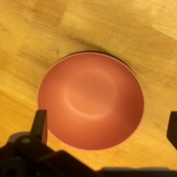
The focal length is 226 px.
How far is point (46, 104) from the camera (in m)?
0.410
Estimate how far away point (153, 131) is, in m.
0.443
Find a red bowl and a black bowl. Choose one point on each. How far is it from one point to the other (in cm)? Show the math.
Red bowl: at (90, 96), depth: about 42.8 cm
Black bowl: at (107, 53), depth: about 41.4 cm
Gap in the image plane: about 8.4 cm
Depth gap = 42.8 - 41.4 = 1.4 cm
Distance = sqrt(gap in the image plane^2 + depth gap^2) = sqrt(8.4^2 + 1.4^2) = 8.5 cm
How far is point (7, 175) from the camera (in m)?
0.113
